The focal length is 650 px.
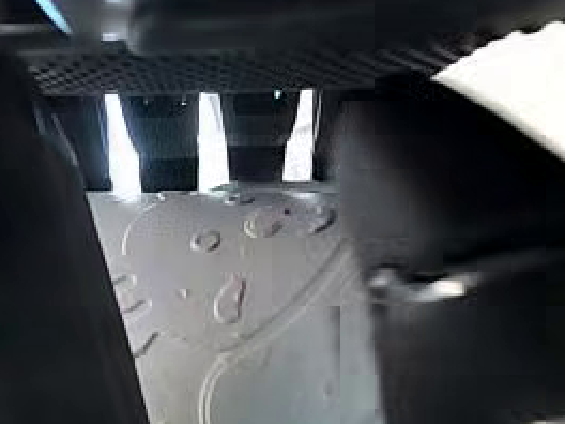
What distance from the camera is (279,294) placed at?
9.0 cm

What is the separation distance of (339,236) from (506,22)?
0.126 feet

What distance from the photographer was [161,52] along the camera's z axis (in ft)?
0.210

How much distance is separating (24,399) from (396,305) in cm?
3.2

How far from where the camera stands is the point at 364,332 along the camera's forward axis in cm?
8.6

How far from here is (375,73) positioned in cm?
7.9

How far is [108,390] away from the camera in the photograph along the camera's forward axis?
5.8cm

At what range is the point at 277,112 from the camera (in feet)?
0.433

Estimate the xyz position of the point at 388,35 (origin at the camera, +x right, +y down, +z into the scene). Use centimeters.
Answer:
(1.0, -1.6, 6.5)

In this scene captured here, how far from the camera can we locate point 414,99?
7.0 cm

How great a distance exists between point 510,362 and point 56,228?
1.49 inches

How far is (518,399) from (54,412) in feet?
0.118

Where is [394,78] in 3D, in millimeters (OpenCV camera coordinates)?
(12, -15, 78)

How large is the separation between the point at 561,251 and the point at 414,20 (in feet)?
0.080

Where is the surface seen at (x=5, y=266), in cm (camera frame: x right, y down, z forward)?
(-2.2, 0.4, 5.0)

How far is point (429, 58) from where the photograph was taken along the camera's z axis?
77 mm

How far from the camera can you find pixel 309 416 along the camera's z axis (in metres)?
0.082
